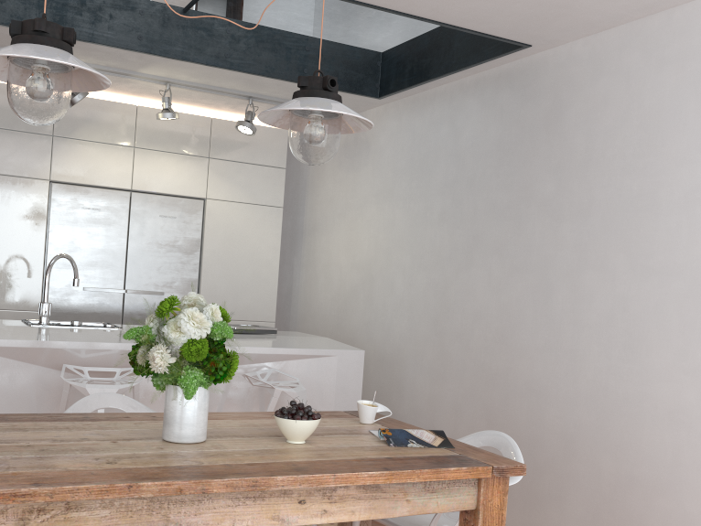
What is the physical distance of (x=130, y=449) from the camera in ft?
7.27

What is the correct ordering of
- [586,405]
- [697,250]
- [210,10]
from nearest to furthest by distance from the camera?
[697,250] < [586,405] < [210,10]

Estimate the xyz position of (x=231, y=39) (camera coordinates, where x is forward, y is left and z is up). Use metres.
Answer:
(4.98, 0.73, 1.35)

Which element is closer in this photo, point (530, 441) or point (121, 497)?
point (121, 497)

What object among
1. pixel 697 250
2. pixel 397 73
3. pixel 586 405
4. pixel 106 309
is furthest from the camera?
pixel 106 309

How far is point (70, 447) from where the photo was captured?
2186 millimetres

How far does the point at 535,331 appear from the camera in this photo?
4095mm

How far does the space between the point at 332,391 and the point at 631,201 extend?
191cm

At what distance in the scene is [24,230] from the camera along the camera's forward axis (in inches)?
219

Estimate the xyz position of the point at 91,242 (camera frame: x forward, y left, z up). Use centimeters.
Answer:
(579, 185, 14)

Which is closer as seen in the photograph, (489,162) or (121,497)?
(121,497)

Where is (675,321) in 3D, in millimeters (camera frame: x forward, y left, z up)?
(3347, -1338, -242)

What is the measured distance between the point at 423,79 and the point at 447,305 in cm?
138

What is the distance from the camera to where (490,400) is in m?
4.37

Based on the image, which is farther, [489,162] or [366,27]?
[366,27]

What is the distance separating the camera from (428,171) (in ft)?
16.7

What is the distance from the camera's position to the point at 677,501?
3258 millimetres

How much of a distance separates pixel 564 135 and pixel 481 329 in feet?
3.74

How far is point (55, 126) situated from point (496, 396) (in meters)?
3.55

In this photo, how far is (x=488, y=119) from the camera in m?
4.59

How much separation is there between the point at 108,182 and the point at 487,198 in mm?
2820

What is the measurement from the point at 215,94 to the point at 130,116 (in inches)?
30.2

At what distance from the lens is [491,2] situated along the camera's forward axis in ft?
11.8
